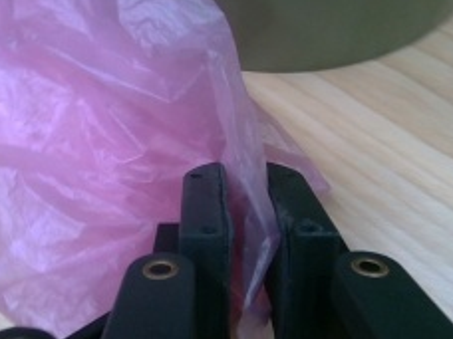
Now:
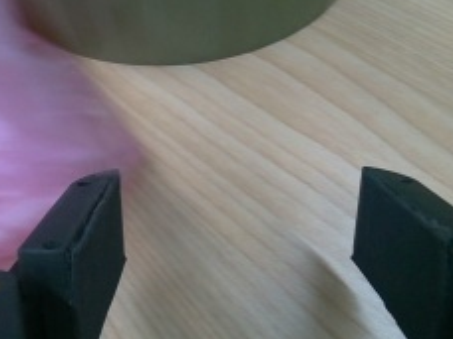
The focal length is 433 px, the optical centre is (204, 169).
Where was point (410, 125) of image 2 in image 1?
out of view
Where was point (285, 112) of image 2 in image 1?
[422, 128]
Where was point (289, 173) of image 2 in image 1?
[435, 198]
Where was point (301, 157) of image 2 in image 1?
[446, 180]
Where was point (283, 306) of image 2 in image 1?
out of view
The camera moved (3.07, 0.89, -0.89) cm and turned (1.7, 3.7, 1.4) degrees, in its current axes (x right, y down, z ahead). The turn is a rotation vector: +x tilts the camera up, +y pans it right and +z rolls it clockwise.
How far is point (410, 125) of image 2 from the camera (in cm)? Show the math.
Same point in image 1: out of view, so can't triangulate
Depth by eye ≈ 14.0 cm
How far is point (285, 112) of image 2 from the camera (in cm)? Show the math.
Same point in image 1: (422, 128)
Lens distortion: small
With the camera's turn undone = (422, 128) rotated by (-1.7, -3.7, -1.4) degrees = (387, 137)
Parallax in x = 387 − 285 = 102 px
Pixels from centre = 387 − 204 = 183 px
Depth = (focal length × move right − pixels from centre × move ahead) ÷ parallax = (433 × 3.07 − 183 × (-0.89)) ÷ 102 = (1329.31 − (-162.87)) ÷ 102 = 1492.18 ÷ 102 = 14.6 cm
